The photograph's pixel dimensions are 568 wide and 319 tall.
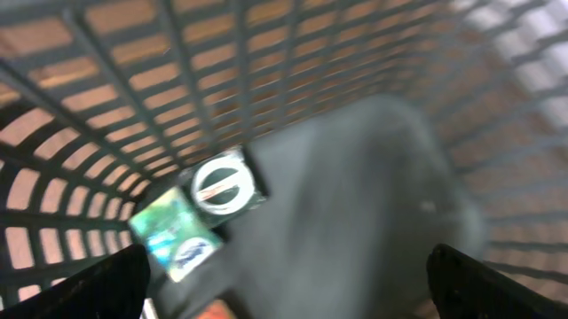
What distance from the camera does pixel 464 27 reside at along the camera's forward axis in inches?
9.55

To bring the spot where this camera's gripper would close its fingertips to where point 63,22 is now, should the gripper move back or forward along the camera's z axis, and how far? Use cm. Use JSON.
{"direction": "forward", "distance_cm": 2.1}

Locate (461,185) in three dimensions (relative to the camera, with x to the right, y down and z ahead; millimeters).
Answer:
(203, 30, 332)

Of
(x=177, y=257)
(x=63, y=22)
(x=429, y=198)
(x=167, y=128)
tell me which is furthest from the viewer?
(x=429, y=198)

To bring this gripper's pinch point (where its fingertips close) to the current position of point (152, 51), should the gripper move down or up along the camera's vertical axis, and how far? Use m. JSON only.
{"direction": "up", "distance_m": 0.090}

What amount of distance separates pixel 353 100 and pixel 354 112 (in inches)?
0.61

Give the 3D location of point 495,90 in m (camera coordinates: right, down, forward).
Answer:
(0.189, -0.062, 0.257)

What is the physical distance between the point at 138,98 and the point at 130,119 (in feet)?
0.070

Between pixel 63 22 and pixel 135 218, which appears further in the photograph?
pixel 135 218

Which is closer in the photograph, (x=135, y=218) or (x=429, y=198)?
(x=135, y=218)

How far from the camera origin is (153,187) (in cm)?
29.3

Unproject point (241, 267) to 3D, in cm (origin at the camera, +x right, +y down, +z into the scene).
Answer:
(-4.4, 10.9, 29.1)

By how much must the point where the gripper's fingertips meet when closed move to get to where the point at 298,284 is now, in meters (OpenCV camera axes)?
(0.014, 0.093, 0.196)

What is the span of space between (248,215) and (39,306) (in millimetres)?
245

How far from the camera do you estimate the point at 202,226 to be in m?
0.275

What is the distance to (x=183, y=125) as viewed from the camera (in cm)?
22.7

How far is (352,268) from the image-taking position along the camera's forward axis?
302mm

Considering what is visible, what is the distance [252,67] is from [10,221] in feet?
0.539

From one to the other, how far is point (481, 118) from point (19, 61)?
345 mm

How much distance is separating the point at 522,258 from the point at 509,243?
0.067 feet

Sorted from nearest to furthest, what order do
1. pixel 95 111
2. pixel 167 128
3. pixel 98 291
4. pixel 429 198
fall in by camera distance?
1. pixel 98 291
2. pixel 95 111
3. pixel 167 128
4. pixel 429 198

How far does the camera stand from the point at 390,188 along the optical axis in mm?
332

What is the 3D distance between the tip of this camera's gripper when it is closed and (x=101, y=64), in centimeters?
13.1

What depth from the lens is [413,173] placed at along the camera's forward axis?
0.339 meters

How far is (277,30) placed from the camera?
0.178 metres

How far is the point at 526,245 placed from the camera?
10.87 inches

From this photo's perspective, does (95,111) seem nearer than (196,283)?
Yes
